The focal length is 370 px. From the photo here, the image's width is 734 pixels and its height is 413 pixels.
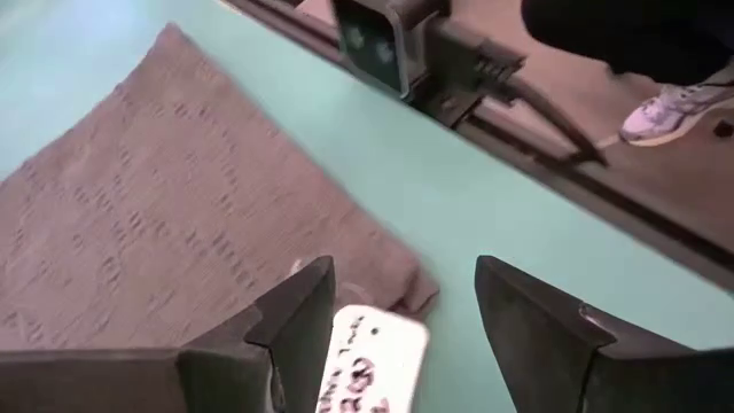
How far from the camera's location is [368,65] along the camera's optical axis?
0.576ft

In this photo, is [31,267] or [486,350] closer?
[486,350]

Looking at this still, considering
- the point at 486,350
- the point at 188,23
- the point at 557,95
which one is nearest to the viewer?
the point at 486,350

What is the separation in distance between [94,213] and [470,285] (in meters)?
0.197

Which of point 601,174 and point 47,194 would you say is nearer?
point 601,174

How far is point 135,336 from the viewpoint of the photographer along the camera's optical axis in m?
0.157

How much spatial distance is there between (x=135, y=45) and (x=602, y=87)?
1088mm

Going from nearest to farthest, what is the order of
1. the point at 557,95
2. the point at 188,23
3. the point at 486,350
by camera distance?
the point at 486,350
the point at 188,23
the point at 557,95

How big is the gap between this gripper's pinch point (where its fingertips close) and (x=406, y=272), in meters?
0.032

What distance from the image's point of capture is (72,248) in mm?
190

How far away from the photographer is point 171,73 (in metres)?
0.234

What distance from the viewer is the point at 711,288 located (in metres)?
0.115

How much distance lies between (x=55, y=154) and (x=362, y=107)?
0.645 ft

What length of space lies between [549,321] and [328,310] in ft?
0.170

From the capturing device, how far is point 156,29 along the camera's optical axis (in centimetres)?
27.8

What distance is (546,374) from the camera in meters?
0.070

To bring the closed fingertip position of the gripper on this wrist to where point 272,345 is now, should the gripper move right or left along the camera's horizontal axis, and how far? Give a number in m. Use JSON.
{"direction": "left", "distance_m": 0.026}

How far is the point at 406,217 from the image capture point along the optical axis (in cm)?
15.4

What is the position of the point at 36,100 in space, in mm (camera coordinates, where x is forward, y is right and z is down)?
(271, -247, -81)

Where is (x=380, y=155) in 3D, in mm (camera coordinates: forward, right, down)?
(171, 5, -25)

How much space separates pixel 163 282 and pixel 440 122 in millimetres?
146

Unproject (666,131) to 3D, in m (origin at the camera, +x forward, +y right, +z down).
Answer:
(0.736, 0.595, -0.158)

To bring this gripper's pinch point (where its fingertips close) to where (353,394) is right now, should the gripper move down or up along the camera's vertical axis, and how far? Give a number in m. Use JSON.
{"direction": "down", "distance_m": 0.042}

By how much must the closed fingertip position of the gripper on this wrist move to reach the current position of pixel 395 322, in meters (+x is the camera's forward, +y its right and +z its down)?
(0.021, -0.001, 0.021)

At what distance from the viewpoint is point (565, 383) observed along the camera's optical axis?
0.065 m

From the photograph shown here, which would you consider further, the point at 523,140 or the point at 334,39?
the point at 334,39

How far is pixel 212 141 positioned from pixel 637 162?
96.9 cm
